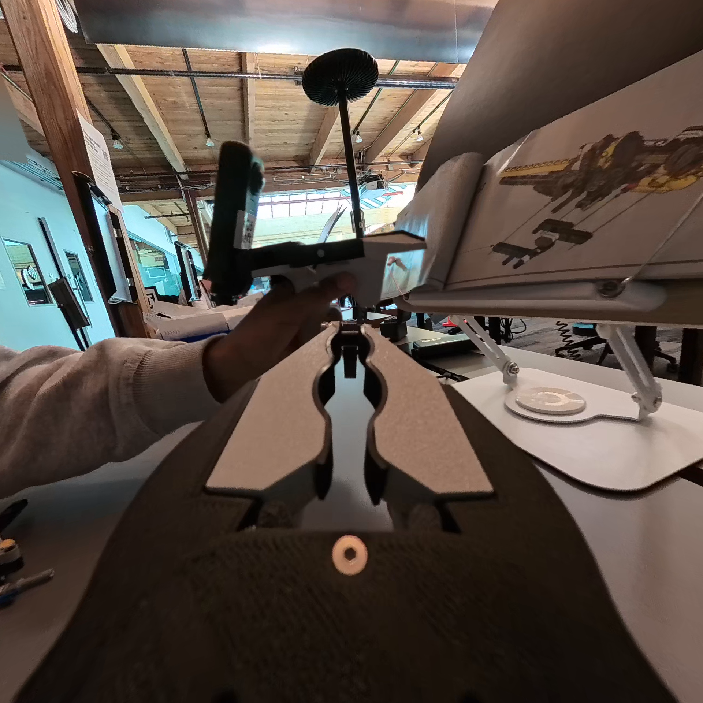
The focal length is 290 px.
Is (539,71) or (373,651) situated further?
(539,71)

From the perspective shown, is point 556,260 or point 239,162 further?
point 239,162

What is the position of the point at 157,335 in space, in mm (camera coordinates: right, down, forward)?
(-406, -34, 616)

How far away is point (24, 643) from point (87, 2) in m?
2.82

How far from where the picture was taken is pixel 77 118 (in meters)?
1.51

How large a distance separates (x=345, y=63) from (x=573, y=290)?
1881mm

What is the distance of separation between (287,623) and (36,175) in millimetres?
6514

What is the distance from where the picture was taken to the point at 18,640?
6.53 inches

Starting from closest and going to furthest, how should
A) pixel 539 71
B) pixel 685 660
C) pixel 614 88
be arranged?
pixel 685 660, pixel 614 88, pixel 539 71

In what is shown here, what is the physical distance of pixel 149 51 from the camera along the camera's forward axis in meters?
3.04

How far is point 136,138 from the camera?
443.4 centimetres

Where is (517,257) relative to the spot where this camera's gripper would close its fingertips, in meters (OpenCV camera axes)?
(0.119, -0.054, 0.060)

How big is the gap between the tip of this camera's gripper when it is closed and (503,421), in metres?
0.23

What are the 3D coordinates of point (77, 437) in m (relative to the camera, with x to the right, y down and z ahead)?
(-0.247, 0.078, 0.266)

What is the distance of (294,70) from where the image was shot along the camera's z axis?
3.45 metres

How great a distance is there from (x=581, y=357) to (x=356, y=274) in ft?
8.68

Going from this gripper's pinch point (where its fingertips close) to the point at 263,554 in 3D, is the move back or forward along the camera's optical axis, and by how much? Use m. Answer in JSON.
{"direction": "back", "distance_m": 0.103}

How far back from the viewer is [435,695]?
3.7cm

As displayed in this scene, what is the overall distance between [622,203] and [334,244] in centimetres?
17.8

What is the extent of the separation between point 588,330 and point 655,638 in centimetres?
319.7

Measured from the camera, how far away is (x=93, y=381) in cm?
26.5

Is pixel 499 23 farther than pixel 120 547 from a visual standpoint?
Yes

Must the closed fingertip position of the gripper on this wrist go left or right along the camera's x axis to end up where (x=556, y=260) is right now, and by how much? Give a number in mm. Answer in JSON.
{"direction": "right", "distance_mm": 131}

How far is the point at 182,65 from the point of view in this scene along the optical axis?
3.28 m

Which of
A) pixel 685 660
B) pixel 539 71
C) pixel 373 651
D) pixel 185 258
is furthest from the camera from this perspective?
pixel 185 258

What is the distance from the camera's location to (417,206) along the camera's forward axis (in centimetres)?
34.3

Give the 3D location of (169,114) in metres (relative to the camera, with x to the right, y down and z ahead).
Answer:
(-2.481, -3.241, 4.026)
